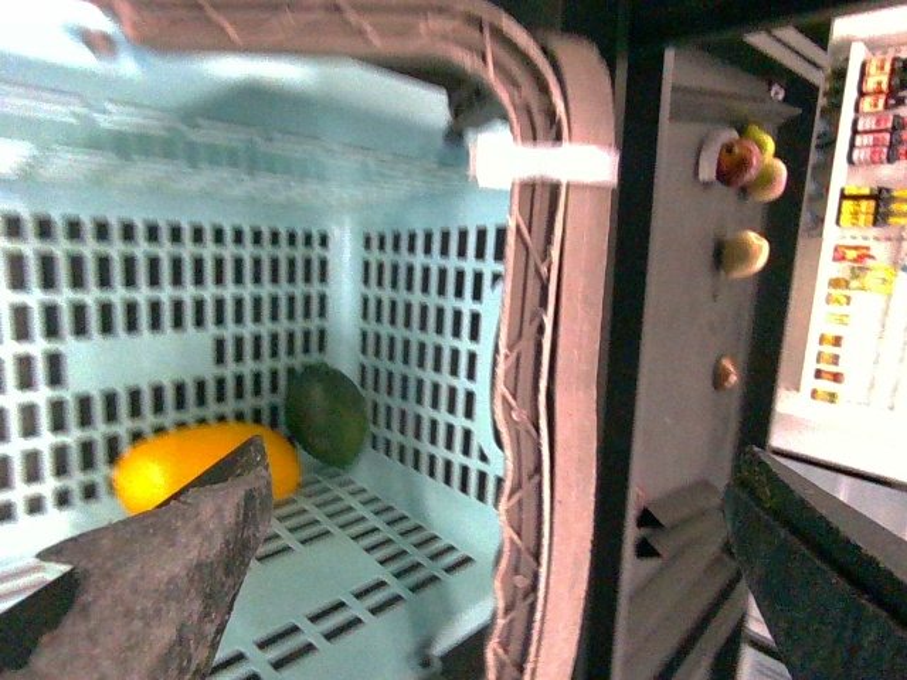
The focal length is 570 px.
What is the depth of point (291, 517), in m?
0.396
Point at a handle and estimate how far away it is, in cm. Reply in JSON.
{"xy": [566, 354], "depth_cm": 14.0}
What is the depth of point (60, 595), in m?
0.062
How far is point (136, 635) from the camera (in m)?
0.069
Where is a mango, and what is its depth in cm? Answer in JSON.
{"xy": [170, 461], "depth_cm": 34.5}
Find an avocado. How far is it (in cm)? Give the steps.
Location: (325, 414)
Edge pixels: (326, 363), (326, 463)
Span in the image = 463 − 363 = 100 px
True span ≈ 7.5 cm
Distance = focal length × true span / span in the image = 570 × 7.5 / 100 = 42.8 cm
